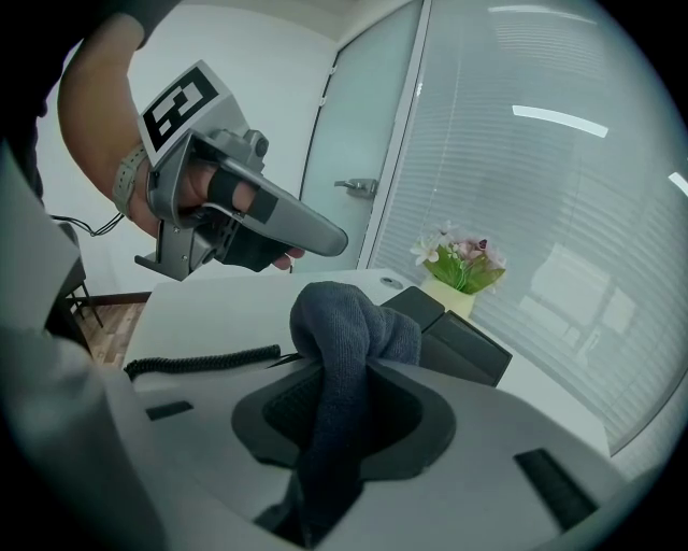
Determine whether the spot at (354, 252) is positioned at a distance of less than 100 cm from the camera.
Yes
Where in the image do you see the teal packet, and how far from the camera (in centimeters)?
Not in frame
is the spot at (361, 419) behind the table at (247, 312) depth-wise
No
